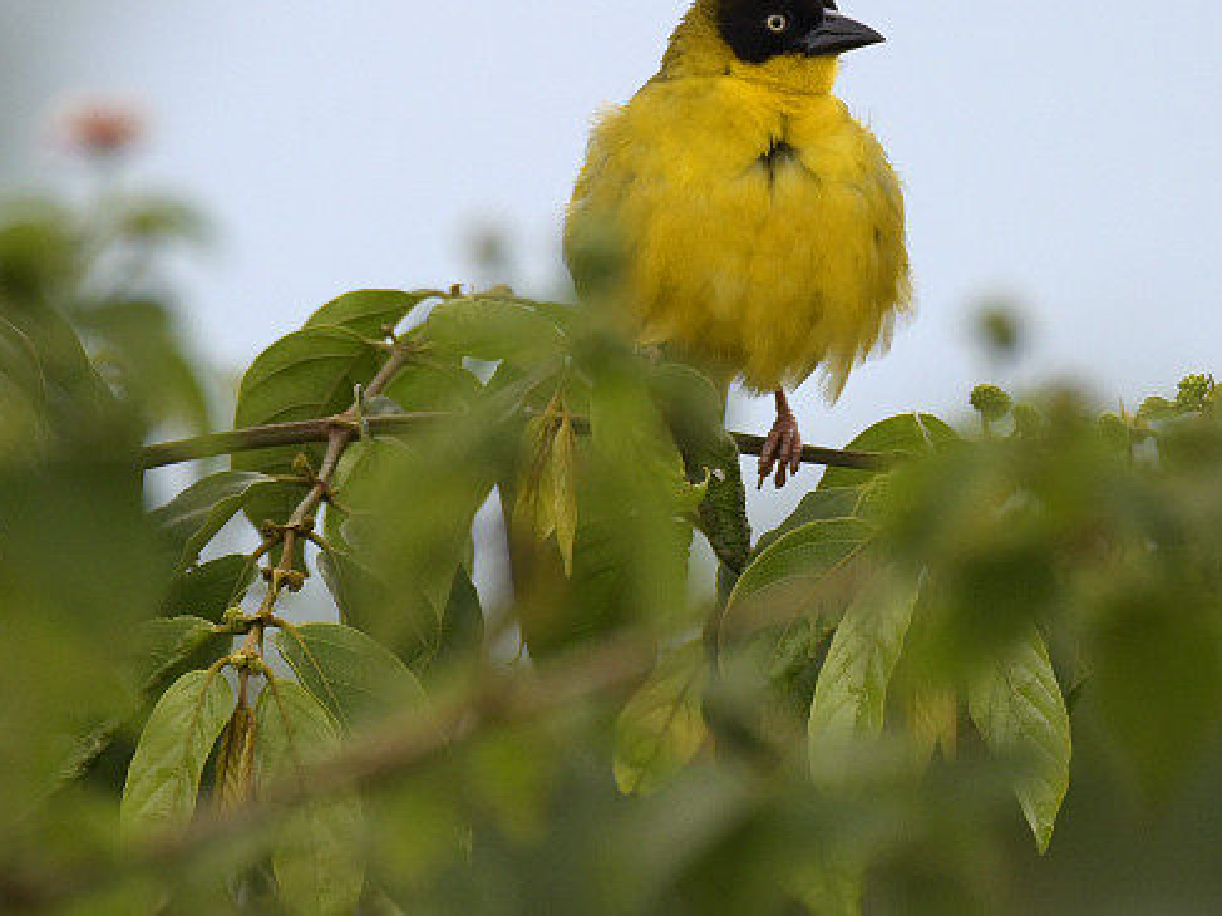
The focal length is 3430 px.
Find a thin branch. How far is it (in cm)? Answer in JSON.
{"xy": [425, 417], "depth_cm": 68.9}
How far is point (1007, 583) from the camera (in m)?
0.500
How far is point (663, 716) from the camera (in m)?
0.657
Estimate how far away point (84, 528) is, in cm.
49.5
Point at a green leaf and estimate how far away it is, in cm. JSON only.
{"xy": [1027, 729], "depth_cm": 66.9}
